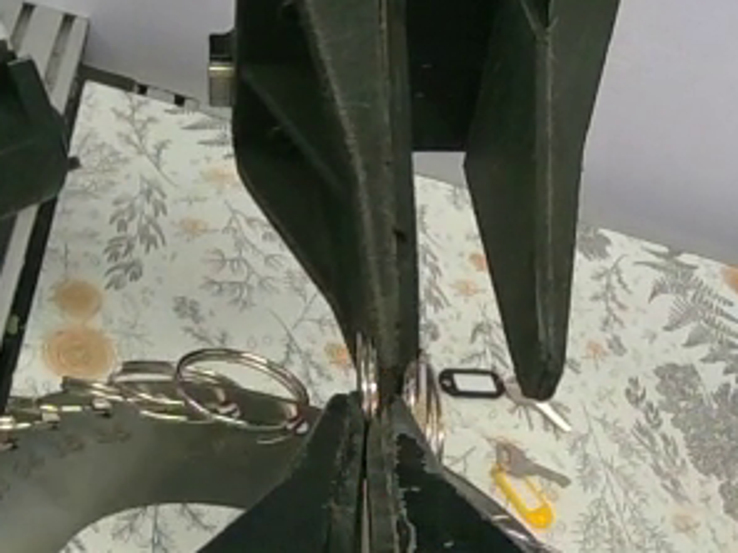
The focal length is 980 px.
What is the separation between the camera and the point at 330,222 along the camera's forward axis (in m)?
0.194

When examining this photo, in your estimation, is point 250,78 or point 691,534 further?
point 691,534

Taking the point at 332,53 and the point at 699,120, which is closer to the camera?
the point at 332,53

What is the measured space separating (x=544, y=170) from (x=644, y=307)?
0.638m

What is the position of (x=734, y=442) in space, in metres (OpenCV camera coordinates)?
(0.267, 0.121, 0.708)

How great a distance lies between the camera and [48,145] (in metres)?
0.455

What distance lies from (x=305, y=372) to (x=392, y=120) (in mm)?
438

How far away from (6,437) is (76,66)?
0.610 meters

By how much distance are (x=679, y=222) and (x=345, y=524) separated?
0.892 m

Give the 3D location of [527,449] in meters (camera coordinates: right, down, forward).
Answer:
(0.101, 0.111, 0.622)

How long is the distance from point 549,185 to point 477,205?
0.113 feet

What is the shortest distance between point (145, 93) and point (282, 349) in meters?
0.267

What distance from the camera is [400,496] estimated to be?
10.1 centimetres

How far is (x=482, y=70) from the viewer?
0.209m

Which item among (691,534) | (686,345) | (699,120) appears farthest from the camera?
(699,120)

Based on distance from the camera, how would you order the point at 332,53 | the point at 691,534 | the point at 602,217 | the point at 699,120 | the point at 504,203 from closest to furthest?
the point at 332,53
the point at 504,203
the point at 691,534
the point at 699,120
the point at 602,217

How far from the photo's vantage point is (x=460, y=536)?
0.091 m

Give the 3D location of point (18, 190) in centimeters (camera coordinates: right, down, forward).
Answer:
(-16.1, -3.9, 44.9)

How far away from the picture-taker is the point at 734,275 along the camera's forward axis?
86.8 centimetres

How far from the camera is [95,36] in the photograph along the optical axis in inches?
30.20

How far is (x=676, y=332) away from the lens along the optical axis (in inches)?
30.51

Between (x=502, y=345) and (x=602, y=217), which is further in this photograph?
(x=602, y=217)

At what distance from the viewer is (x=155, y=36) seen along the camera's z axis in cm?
77.0
